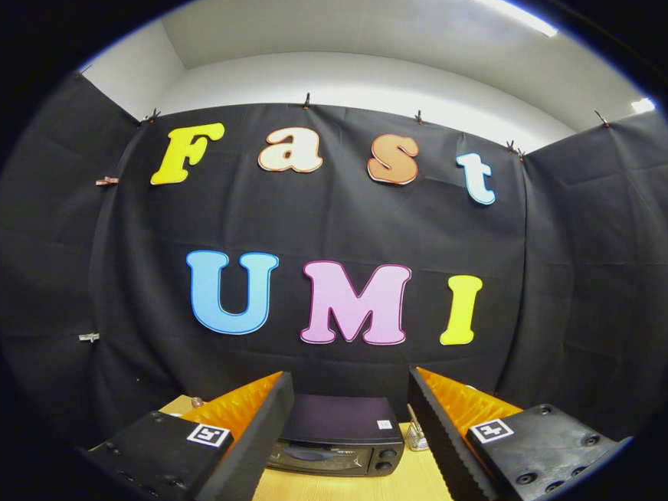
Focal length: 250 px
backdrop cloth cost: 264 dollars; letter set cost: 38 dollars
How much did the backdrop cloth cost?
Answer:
264 dollars
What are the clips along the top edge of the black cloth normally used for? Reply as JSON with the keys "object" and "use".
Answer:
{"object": "clip", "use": "holding cloth or other thin items in place"}
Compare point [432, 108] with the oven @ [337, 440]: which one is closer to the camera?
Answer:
The oven @ [337, 440].
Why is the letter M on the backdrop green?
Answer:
The letter M is actually pinkish purple, not green.
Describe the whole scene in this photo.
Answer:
A wide, fisheye view shows colourful cut-out letters fixed to a black cloth backdrop. Below them, a dark appliance with knobs sits on a light wooden surface. Two gripper fingers with orange parts reach in from the bottom of the view.
